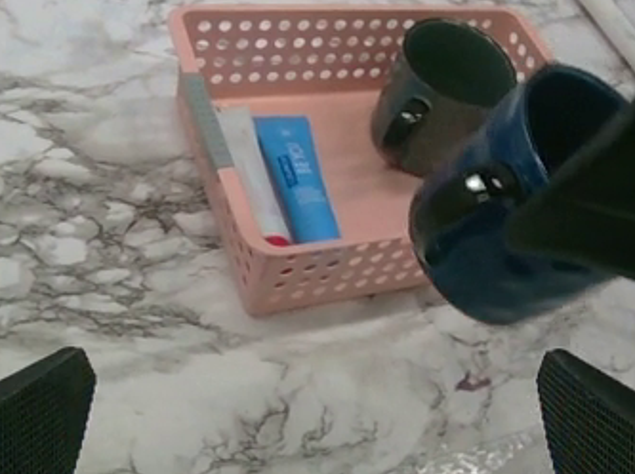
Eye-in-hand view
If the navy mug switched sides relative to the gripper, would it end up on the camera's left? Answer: yes
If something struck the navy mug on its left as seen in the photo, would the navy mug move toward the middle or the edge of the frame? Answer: the edge
